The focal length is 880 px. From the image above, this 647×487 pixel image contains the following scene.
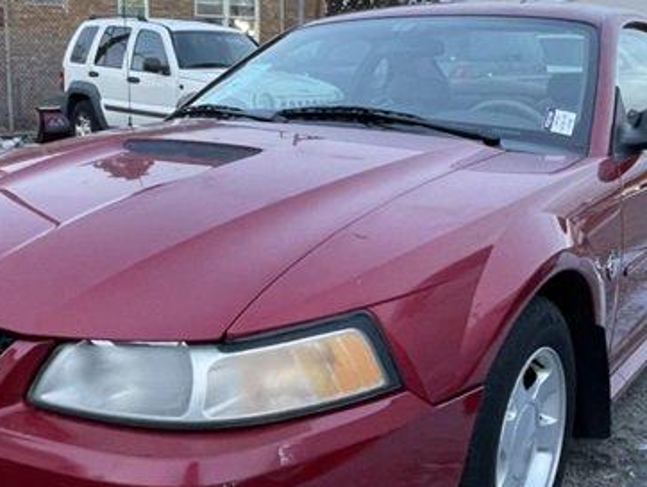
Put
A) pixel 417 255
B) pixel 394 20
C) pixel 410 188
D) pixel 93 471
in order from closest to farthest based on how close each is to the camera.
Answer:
pixel 93 471 → pixel 417 255 → pixel 410 188 → pixel 394 20

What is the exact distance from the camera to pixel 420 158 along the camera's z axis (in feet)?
8.11

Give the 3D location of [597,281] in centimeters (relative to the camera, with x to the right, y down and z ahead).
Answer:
(74, 10, 246)

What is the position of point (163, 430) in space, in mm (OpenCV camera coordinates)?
(-285, 333, 1548)

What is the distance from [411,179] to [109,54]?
32.1 ft

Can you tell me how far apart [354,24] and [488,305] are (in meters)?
1.95

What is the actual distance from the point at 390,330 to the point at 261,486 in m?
0.40

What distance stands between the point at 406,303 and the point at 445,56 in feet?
5.31

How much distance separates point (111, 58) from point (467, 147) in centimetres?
942

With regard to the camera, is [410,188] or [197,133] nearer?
[410,188]

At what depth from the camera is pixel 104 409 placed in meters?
1.57

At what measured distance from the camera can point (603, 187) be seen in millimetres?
2598

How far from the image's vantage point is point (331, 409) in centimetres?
162

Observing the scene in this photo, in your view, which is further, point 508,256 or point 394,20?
point 394,20

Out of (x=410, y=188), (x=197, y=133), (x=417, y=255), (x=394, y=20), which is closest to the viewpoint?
(x=417, y=255)

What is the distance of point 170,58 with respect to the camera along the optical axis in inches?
413

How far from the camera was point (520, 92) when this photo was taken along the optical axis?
2.97 m

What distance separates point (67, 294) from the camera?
1.67m

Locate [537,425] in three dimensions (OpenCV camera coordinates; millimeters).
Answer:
(555, 475, 2353)

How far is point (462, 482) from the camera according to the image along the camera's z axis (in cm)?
191

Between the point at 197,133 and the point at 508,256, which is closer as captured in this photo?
the point at 508,256

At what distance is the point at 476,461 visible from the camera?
191cm

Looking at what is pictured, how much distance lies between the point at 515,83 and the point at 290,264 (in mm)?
1549
